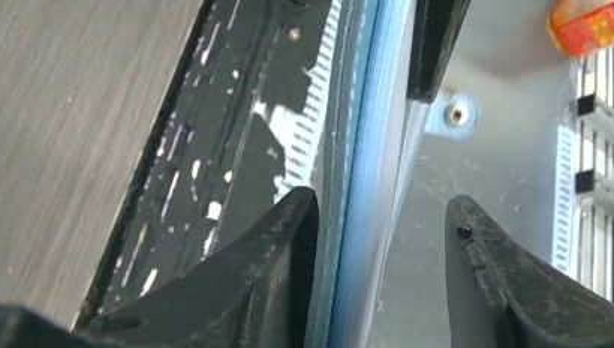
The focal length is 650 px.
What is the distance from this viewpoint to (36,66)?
17.58 inches

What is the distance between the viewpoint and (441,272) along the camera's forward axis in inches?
24.25

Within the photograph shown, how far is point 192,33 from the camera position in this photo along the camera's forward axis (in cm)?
52.3

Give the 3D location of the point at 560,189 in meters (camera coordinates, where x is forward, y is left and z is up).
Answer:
(0.764, -0.311, -0.020)

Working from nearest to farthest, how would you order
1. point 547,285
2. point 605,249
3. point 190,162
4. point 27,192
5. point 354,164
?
point 547,285 → point 354,164 → point 27,192 → point 190,162 → point 605,249

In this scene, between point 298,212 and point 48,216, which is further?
point 48,216

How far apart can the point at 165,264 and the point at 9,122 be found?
0.445 feet

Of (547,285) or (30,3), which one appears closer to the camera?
(547,285)

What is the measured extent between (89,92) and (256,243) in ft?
1.266

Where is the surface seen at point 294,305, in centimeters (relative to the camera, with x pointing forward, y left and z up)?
(11.8, 0.2, -2.3)

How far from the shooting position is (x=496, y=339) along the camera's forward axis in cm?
8.0

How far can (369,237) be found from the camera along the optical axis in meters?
0.118

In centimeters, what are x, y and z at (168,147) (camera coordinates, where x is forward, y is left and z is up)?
(48.6, 9.9, 2.0)

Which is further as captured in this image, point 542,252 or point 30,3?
point 542,252

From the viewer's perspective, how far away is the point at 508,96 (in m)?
0.744

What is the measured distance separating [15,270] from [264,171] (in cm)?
18.8

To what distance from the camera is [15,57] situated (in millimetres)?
439

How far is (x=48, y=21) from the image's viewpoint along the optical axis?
0.456m

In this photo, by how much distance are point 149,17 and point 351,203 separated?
423 mm

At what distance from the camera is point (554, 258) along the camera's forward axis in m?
0.729

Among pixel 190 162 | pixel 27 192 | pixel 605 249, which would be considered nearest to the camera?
pixel 27 192

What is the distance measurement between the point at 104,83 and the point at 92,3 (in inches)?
2.34

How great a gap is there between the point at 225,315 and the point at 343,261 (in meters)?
0.042
